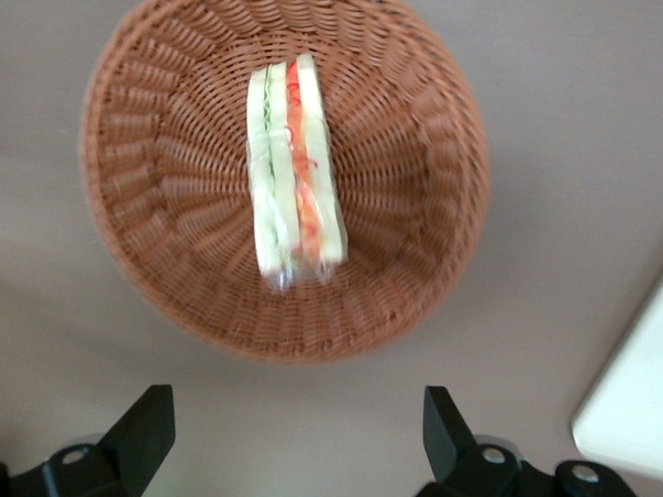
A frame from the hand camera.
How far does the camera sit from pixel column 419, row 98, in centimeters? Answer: 29.9
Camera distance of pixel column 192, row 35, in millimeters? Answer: 299
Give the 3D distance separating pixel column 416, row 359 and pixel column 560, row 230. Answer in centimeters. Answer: 17.3
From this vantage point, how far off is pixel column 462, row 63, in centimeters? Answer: 31.3
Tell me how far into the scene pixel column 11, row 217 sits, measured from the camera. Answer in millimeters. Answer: 395
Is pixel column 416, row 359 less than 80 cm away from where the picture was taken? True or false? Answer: True
